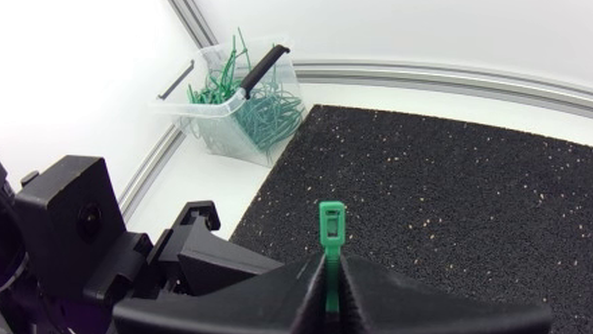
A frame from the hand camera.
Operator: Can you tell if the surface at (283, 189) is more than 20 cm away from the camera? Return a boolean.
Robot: true
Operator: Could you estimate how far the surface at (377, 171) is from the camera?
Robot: 44.3 cm, roughly.
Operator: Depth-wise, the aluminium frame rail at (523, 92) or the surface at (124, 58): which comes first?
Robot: Closer: the aluminium frame rail at (523, 92)
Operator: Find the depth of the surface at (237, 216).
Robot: The surface at (237, 216) sits about 51.9 cm away.
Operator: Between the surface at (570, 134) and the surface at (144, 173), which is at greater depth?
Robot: Farther: the surface at (144, 173)
